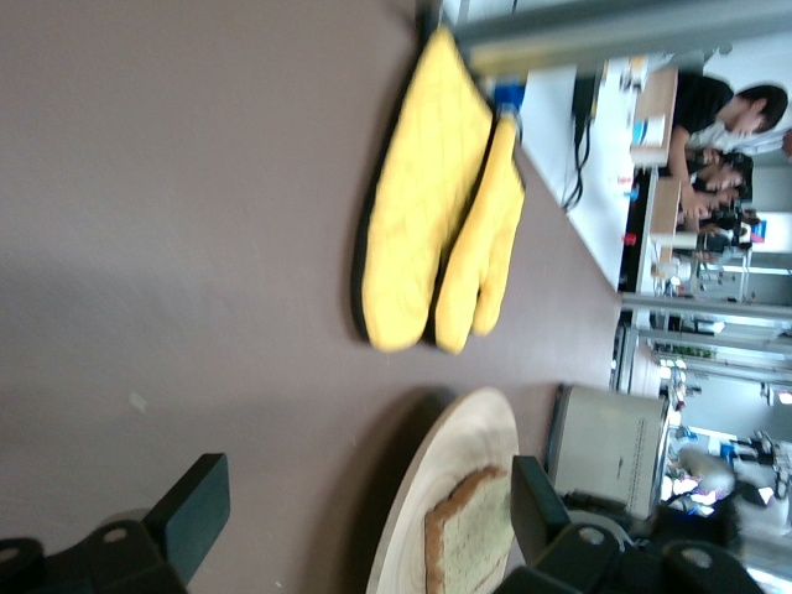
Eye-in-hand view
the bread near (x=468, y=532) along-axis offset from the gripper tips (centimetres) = 26.5
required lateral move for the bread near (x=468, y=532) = right
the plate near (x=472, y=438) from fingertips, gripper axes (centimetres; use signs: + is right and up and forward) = (+7.9, -9.4, +28.8)
